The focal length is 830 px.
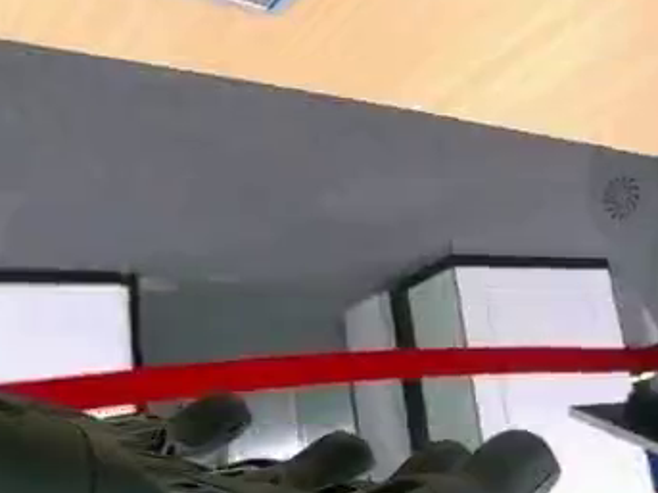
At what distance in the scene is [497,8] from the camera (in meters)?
0.458

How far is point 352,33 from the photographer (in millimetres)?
469

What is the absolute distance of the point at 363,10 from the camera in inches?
17.57

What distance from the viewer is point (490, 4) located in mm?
454

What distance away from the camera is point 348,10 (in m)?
0.445

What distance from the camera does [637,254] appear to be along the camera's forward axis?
60.51 inches

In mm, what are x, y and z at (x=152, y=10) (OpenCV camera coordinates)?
(-90, -121, 426)

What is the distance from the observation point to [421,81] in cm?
53.6

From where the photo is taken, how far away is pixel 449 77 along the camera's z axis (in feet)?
1.757

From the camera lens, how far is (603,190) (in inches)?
64.11
